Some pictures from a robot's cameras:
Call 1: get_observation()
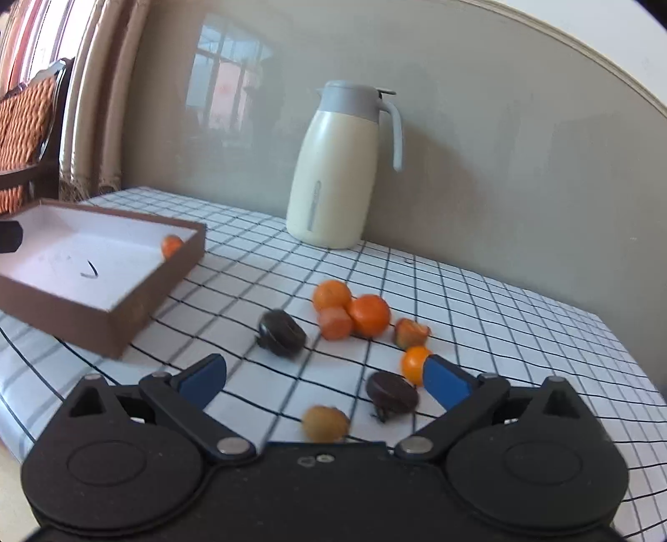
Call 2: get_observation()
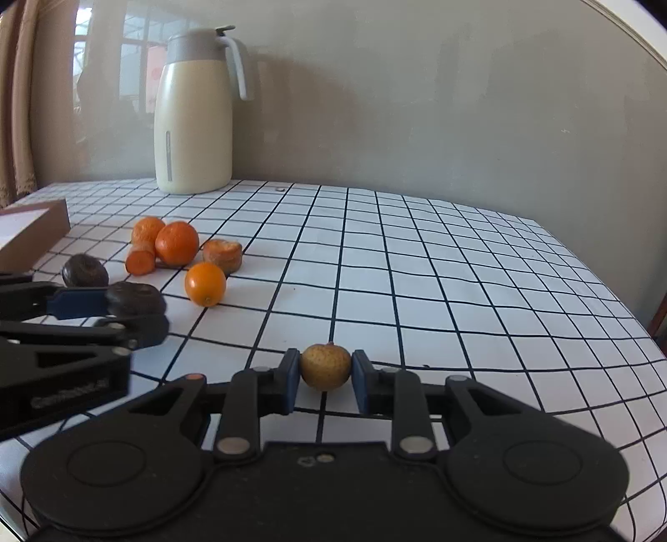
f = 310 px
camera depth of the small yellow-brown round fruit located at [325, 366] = 0.13 m
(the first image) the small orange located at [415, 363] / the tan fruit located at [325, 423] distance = 0.10 m
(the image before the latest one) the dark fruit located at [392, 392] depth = 0.20 m
